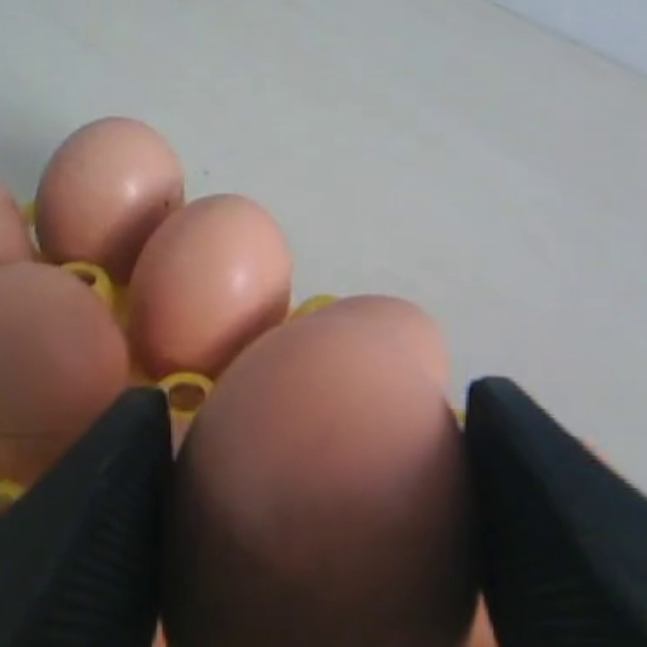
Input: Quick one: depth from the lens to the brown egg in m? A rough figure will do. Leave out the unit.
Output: 0.10
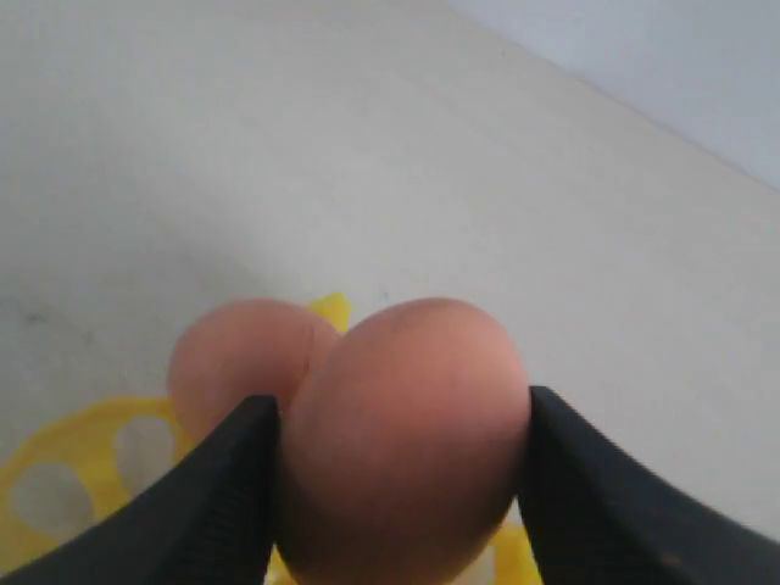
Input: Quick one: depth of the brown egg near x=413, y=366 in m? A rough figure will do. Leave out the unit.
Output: 0.10
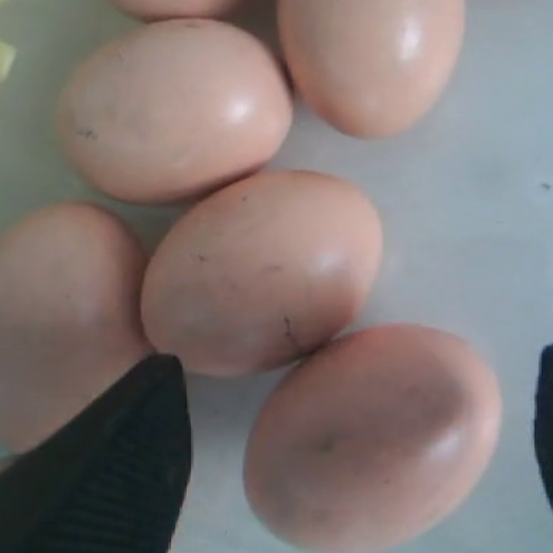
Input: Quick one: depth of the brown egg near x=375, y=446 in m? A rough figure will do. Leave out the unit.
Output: 0.14
